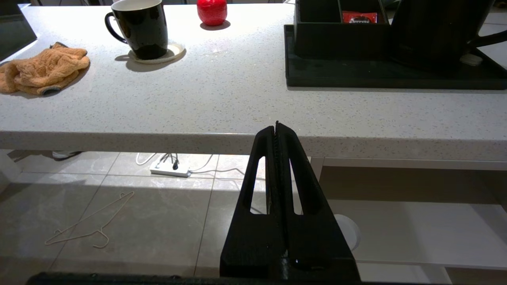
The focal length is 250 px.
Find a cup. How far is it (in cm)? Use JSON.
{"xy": [143, 28], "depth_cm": 45.2}
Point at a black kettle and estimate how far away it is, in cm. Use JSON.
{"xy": [435, 31], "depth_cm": 39.1}
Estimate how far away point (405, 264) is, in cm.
54.4
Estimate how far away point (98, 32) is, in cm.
62.1
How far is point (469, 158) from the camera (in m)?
0.327
